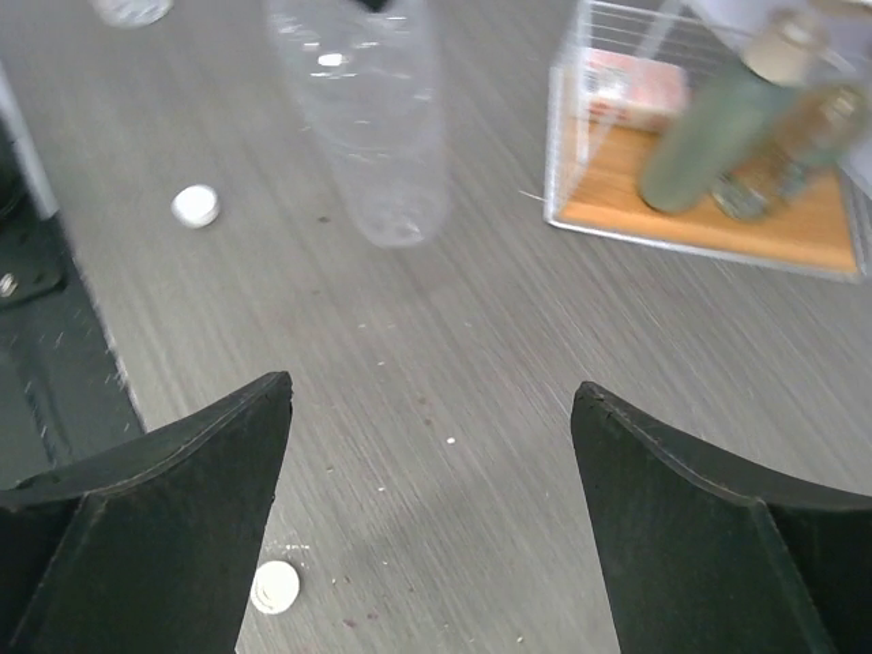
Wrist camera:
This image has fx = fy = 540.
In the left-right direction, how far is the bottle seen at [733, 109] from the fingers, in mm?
That's 216 mm right.
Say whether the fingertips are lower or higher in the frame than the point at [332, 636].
In the frame, the fingertips appear higher than the point at [332, 636].
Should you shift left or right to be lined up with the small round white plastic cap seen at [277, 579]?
left
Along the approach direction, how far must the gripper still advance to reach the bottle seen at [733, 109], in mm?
I'd say 285 mm.
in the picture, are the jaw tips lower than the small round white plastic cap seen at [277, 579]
No.
